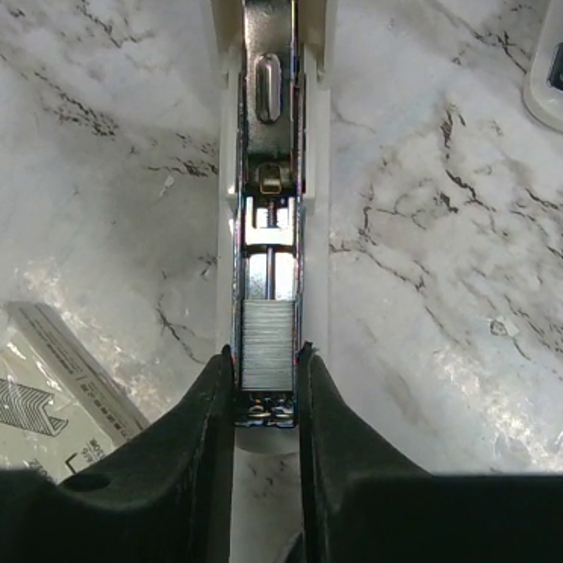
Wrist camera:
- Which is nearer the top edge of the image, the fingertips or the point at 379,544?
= the fingertips
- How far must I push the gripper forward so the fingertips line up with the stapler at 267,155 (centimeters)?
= 3.0
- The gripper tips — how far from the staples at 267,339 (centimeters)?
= 1.4
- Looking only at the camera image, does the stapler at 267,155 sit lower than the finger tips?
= no
